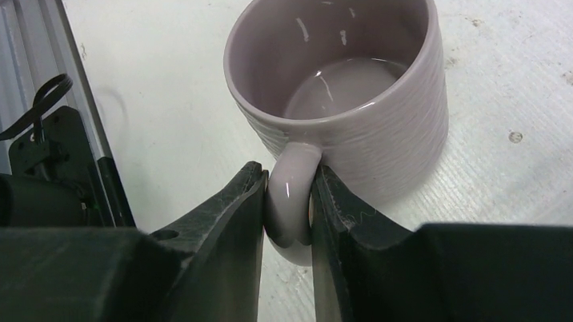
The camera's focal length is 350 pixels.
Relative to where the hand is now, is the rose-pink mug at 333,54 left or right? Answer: right
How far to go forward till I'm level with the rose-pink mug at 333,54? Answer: 75 mm
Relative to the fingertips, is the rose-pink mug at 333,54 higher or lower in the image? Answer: higher
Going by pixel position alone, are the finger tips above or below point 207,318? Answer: above
